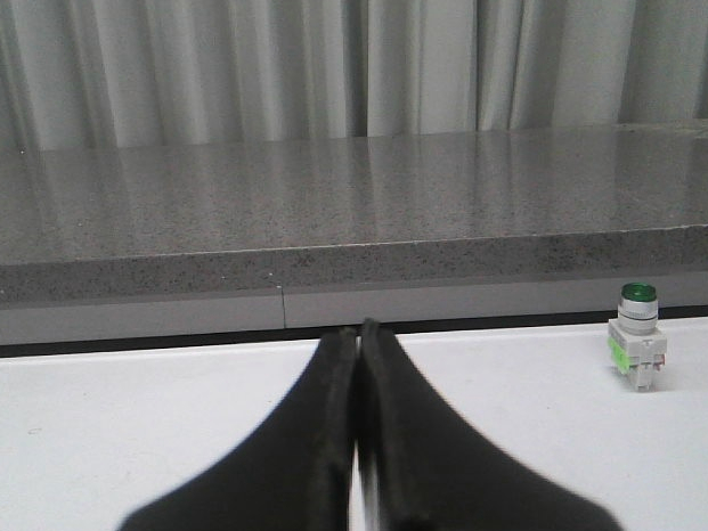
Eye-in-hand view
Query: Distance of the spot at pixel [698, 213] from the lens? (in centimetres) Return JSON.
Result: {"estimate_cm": 53.9}
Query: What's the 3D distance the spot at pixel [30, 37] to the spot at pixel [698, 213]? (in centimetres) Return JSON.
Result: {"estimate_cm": 110.3}
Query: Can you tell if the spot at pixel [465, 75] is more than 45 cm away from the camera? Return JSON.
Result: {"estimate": true}
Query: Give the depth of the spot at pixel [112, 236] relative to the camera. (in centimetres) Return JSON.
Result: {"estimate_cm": 57.3}
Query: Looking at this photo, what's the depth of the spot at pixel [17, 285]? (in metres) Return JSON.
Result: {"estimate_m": 0.516}
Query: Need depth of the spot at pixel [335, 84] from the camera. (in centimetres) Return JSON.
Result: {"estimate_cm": 107.0}
